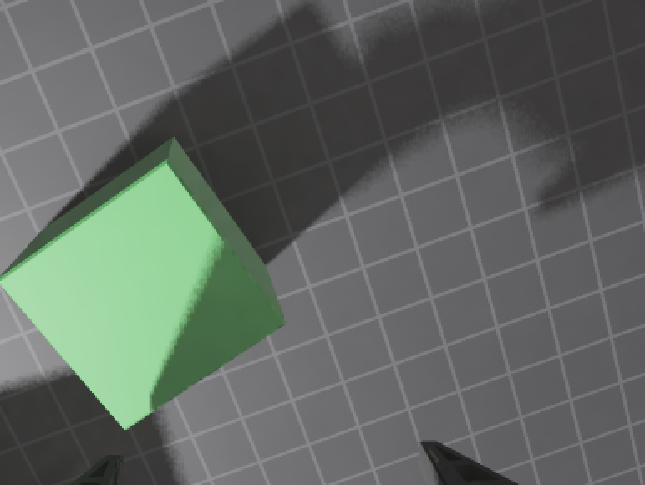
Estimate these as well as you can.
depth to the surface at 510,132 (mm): 190
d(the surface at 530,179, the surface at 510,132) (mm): 15
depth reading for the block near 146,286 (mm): 137
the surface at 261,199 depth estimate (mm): 181
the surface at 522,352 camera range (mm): 208
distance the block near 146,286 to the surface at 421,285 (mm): 89
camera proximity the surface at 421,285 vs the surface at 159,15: surface at 159,15
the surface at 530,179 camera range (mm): 194
